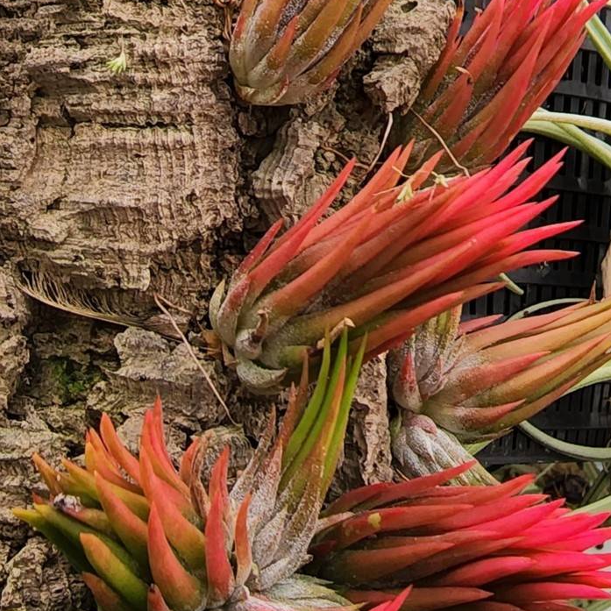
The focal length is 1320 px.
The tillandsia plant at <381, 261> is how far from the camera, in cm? 30.7
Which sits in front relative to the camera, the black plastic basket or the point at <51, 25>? point at <51, 25>
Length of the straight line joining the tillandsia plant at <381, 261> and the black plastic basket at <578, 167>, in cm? 18.0
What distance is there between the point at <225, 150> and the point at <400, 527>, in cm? 10.9
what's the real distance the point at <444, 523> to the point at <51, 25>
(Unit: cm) 16.2
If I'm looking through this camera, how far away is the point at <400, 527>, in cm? 31.1
